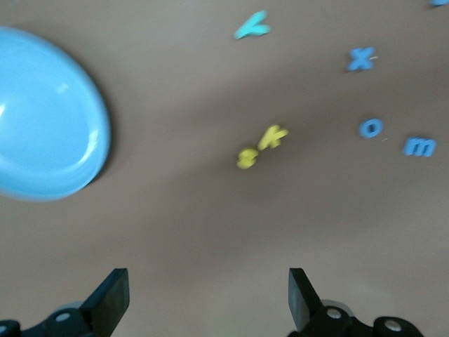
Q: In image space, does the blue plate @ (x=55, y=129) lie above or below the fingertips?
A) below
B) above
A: B
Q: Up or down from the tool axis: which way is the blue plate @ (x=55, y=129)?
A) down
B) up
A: B
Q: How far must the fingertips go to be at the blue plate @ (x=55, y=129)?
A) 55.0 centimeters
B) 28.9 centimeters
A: B
